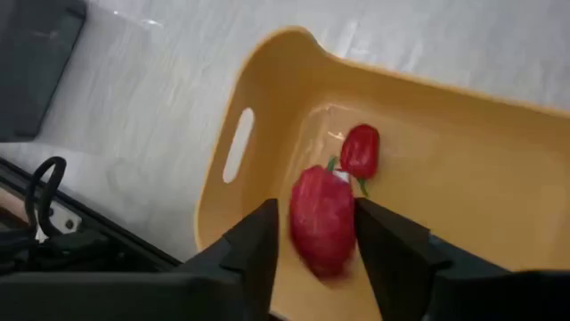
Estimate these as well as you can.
> how much to move the arm left or right and up or down so it lines up with the blurred dark red berry seen at (322, 218)
(in centimetres) Answer in JSON. Use signs: + is right and down.
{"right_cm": 0.3, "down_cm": 0.1}
